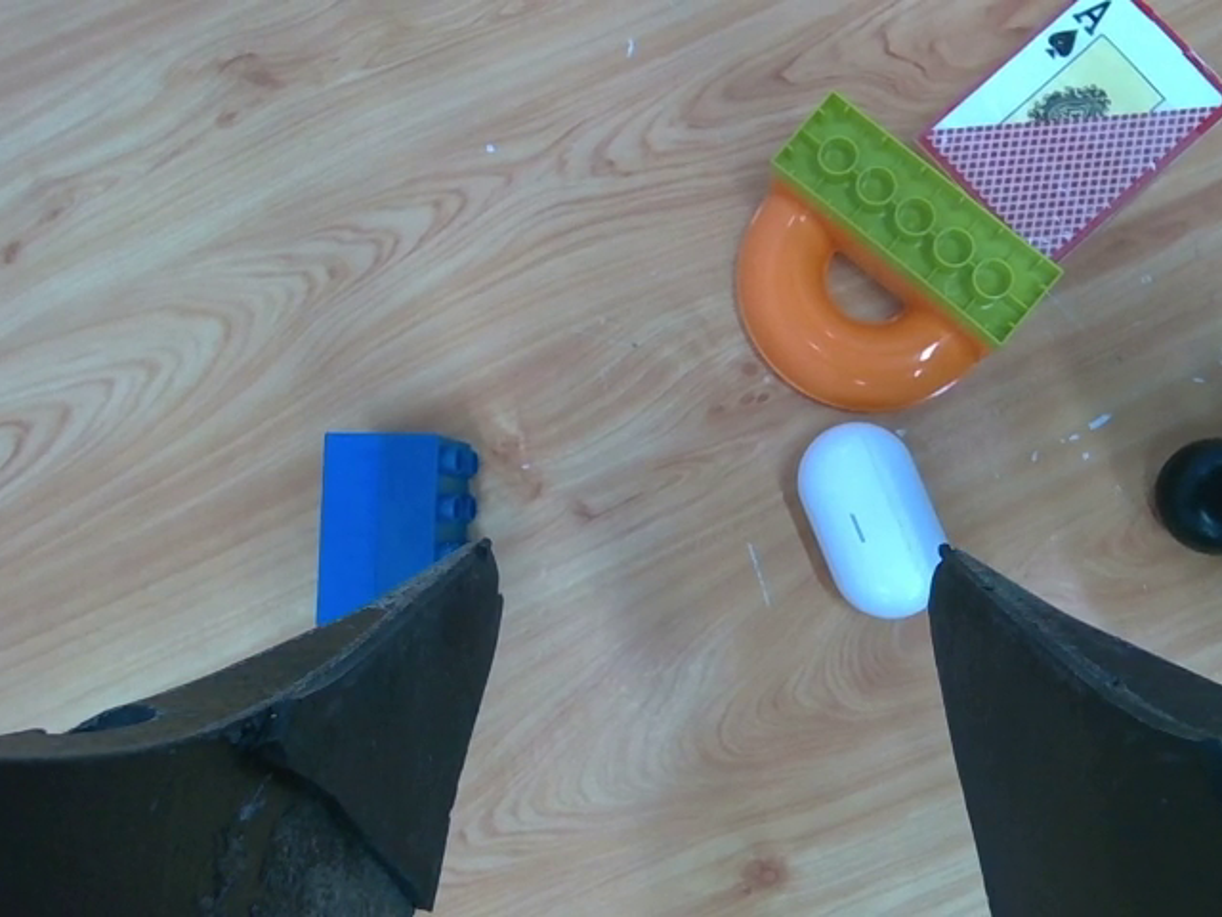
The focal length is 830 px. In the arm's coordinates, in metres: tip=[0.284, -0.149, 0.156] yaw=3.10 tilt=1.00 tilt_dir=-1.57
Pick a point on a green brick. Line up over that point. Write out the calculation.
Green brick: pixel (844, 163)
Spot straight below the gripper: (736, 558)
Gap right in the image ≈ 0.036 m
Gap up in the image ≈ 0.131 m
Image right, in the arm's axes = (cos(yaw), sin(yaw)) = (cos(3.10), sin(3.10)) = (-0.999, 0.042)
Image up, in the arm's axes = (-sin(yaw), cos(yaw)) = (-0.042, -0.999)
Move = gap right · image right + gap up · image up = 0.036 · (-0.999, 0.042) + 0.131 · (-0.042, -0.999) = (-0.041, -0.129) m
Goal = tip + move = (0.284, -0.149) + (-0.041, -0.129) = (0.243, -0.278) m
Distance to move = √((-0.041)² + (-0.129)²) = 0.135 m
Lined up before the move (within 0.02 m)? 0.135 ≥ 0.02, so no
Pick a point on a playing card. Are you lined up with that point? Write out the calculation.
Playing card: pixel (1085, 113)
Spot straight below the gripper: (736, 558)
Gap right in the image ≈ 0.117 m
Gap up in the image ≈ 0.151 m
Image right, in the arm's axes = (cos(yaw), sin(yaw)) = (cos(3.10), sin(3.10)) = (-0.999, 0.042)
Image up, in the arm's axes = (-sin(yaw), cos(yaw)) = (-0.042, -0.999)
Move = gap right · image right + gap up · image up = 0.117 · (-0.999, 0.042) + 0.151 · (-0.042, -0.999) = (-0.123, -0.146) m
Goal = tip + move = (0.284, -0.149) + (-0.123, -0.146) = (0.161, -0.295) m
Distance to move = √((-0.123)² + (-0.146)²) = 0.191 m
Lined up (within 0.02 m)? 0.191 ≥ 0.02, so no
